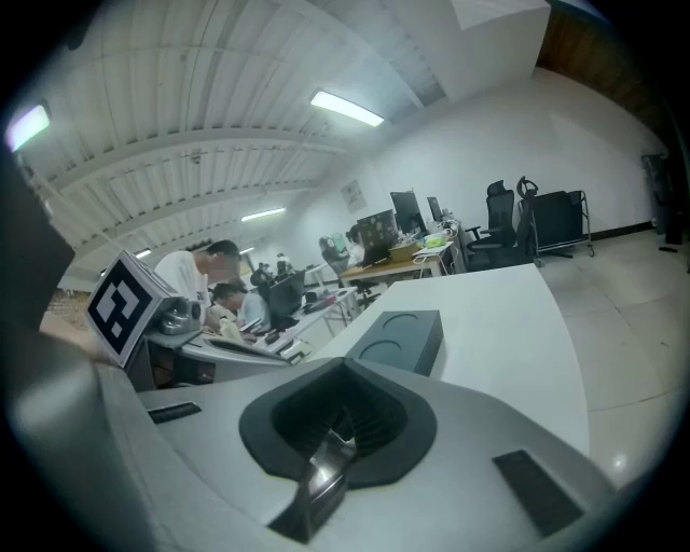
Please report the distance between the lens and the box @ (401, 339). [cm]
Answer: 31.0
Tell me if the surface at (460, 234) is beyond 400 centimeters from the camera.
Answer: no
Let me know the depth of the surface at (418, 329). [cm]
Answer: 31.5
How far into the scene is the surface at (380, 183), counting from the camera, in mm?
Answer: 3065
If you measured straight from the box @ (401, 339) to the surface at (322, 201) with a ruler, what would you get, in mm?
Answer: 4435
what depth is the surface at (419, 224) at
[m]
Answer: 1.545
